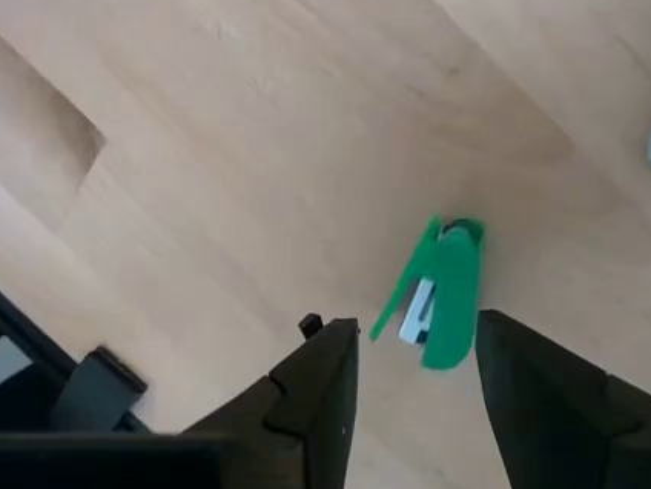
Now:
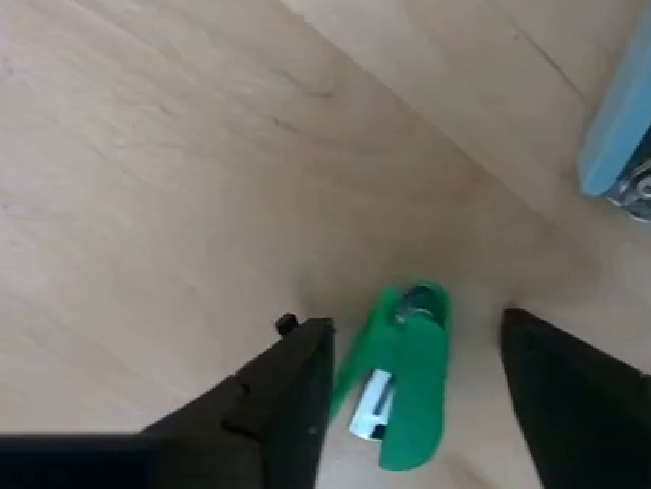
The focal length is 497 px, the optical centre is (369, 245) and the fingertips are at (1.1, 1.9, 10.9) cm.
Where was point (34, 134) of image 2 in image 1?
[225, 83]
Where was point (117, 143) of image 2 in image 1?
[285, 95]
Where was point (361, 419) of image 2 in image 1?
[409, 324]
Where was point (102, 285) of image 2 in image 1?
[248, 202]
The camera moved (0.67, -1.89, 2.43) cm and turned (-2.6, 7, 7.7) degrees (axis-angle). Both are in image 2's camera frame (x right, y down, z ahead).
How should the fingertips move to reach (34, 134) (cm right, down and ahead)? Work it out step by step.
In image 1: (225, 83)
Lens distortion: small
With the camera's turn undone = (225, 83) rotated by (2.6, -7, -7.7) degrees = (130, 76)
Shift in x = 130 - 34 = 96 px
Pixels from centre = 130 - 369 = -239 px
Depth = (focal length * move right - pixels from centre * move ahead) / shift = (497 * 0.67 - (-239) * 2.43) / 96 = (332.99 - (-580.77)) / 96 = 913.76 / 96 = 9.5 cm
Right of the camera = (x - centre x) * depth / focal length = (34 - 369) * 9.5 / 497 = -6.4 cm
Down from the camera = (y - centre y) * depth / focal length = (134 - 245) * 9.5 / 497 = -2.1 cm
Offset = (right, down, depth) - fingertips = (-6.4, -2.1, 9.5) - (1.1, 1.9, 10.9) = (-7.5, -4.0, -1.4) cm
Between the fingers? no
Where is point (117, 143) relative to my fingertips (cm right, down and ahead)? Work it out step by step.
In image 1: (285, 95)
Lens distortion: small
With the camera's turn undone = (285, 95) rotated by (2.6, -7, -7.7) degrees = (197, 82)
Shift in x = 197 - 117 = 80 px
Pixels from centre = 197 - 369 = -172 px
Depth = (focal length * move right - pixels from centre * move ahead) / shift = (497 * 0.67 - (-172) * 2.43) / 80 = (332.99 - (-417.96)) / 80 = 750.95 / 80 = 9.4 cm
Right of the camera = (x - centre x) * depth / focal length = (117 - 369) * 9.4 / 497 = -4.8 cm
Down from the camera = (y - centre y) * depth / focal length = (143 - 245) * 9.4 / 497 = -1.9 cm
Offset = (right, down, depth) - fingertips = (-4.8, -1.9, 9.4) - (1.1, 1.9, 10.9) = (-5.9, -3.8, -1.5) cm
Between the fingers? no
